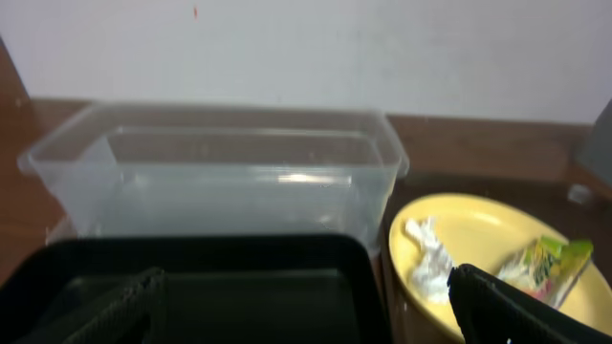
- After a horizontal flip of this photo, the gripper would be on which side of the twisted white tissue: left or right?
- right
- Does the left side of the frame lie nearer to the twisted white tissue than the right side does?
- no
